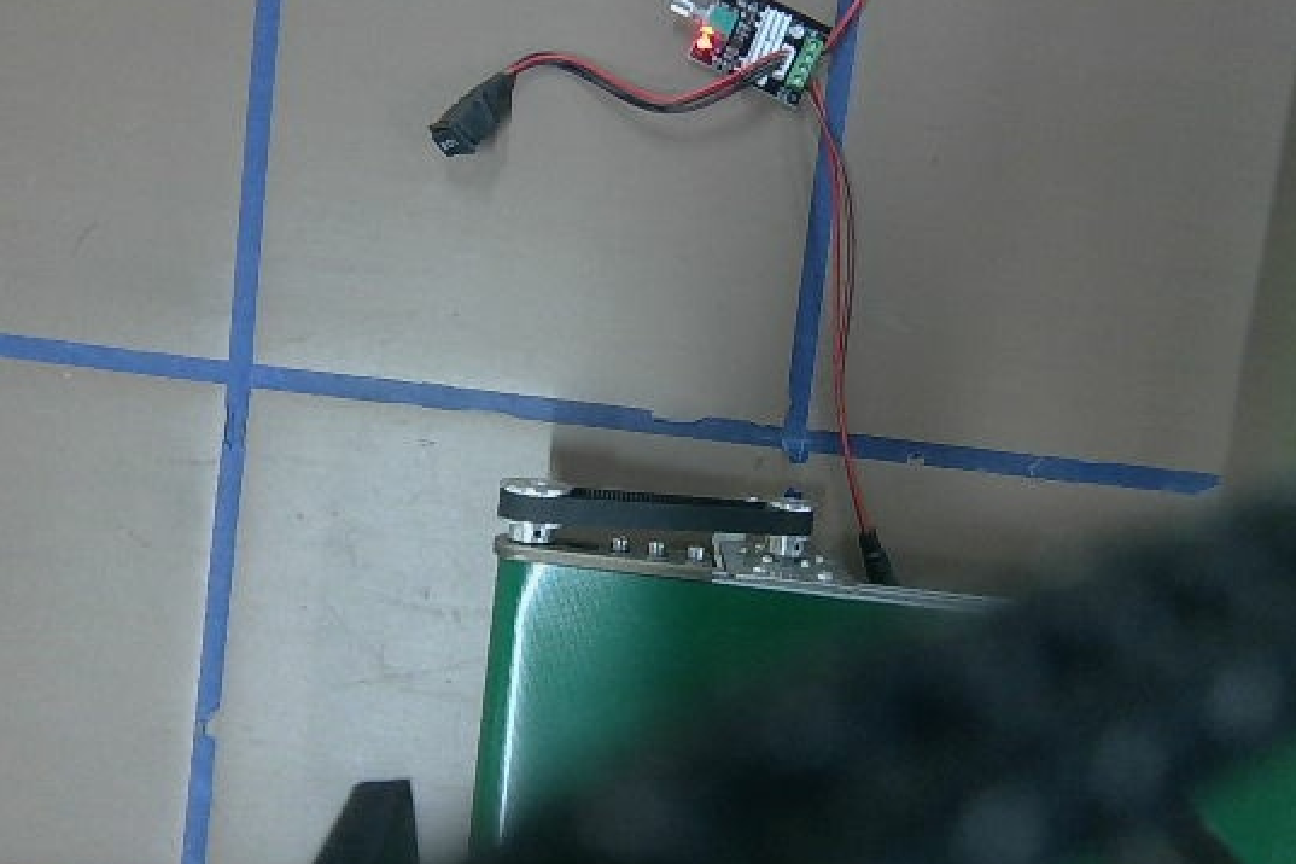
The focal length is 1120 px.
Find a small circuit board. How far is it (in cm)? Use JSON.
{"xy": [742, 25], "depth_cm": 45.9}
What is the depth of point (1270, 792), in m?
0.420
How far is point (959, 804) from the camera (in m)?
0.138
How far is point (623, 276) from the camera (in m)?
0.473
